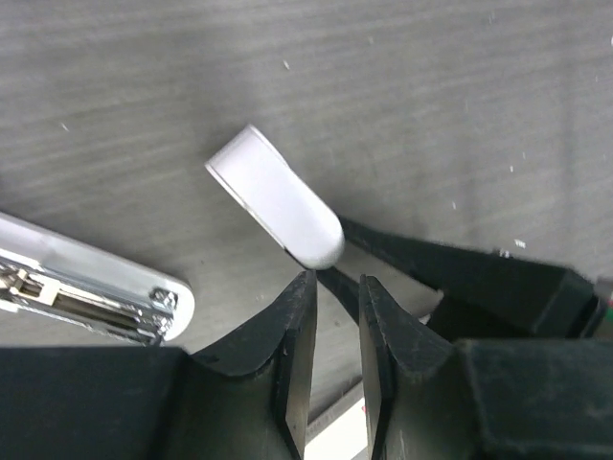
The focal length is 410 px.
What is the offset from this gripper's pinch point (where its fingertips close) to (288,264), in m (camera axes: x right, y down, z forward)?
(-0.019, -0.001, 0.068)

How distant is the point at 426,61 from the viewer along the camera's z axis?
0.690ft

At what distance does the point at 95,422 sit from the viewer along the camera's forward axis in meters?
0.032

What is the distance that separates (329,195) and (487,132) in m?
0.101

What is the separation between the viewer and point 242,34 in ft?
0.604

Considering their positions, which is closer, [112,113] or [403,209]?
[112,113]

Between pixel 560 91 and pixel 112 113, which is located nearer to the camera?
pixel 112 113

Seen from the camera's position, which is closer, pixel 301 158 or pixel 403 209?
pixel 301 158

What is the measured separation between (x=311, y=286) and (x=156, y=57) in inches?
4.70

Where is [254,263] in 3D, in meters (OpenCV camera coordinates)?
(-0.026, 0.017, 0.212)

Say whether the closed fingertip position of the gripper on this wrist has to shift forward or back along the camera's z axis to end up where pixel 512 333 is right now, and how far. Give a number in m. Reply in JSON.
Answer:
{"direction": "back", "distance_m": 0.032}

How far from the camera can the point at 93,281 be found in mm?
177

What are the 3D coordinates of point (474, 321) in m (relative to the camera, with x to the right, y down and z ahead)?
(0.055, 0.030, 0.130)

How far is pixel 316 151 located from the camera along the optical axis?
20.6cm

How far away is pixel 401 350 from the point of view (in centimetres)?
7.8

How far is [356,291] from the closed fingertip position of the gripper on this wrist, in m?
0.025

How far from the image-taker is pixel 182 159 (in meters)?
0.191

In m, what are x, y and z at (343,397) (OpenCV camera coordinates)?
(0.023, 0.101, 0.248)

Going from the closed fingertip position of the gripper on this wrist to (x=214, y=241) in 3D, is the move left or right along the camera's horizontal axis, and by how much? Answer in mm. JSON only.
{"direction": "left", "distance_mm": 54}

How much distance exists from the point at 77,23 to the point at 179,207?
8.1 centimetres

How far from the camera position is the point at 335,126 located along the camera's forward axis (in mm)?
206

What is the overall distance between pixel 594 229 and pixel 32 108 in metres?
0.331

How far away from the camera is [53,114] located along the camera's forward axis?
173mm

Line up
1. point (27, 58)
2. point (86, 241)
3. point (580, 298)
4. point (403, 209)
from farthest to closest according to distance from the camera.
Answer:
point (403, 209), point (86, 241), point (27, 58), point (580, 298)

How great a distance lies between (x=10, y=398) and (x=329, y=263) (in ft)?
0.436

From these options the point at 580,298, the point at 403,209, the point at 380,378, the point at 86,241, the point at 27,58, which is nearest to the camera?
the point at 380,378

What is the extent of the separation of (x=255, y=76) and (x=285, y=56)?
0.017 metres
